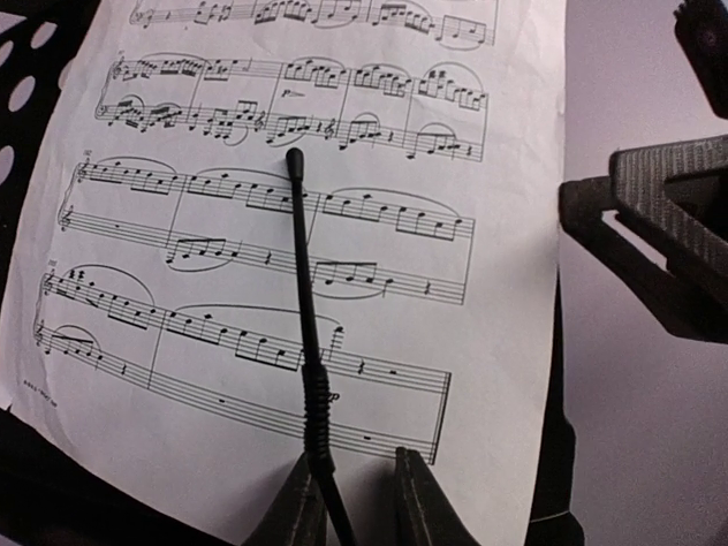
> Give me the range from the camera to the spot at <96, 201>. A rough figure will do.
About 13 cm.
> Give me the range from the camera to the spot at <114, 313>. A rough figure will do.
About 12 cm.
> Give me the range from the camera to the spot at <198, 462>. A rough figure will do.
About 11 cm.
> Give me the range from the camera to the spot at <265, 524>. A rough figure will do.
About 6 cm.
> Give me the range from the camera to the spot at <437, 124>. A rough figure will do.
About 12 cm.
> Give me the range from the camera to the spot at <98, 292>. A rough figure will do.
About 12 cm.
